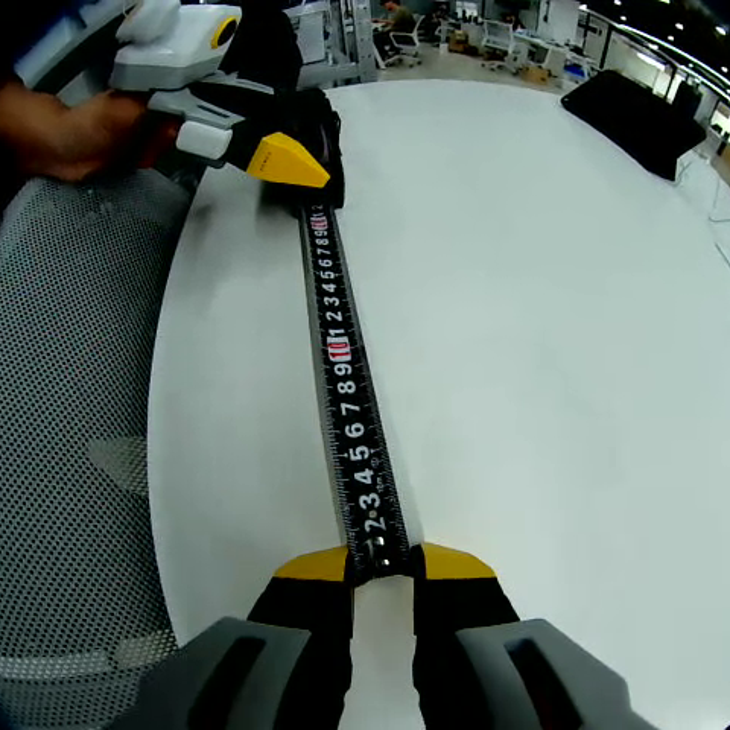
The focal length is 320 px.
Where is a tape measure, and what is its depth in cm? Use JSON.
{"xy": [362, 482], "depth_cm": 11.6}
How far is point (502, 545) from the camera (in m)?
0.123
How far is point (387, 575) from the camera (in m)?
0.101
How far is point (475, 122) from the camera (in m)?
0.262
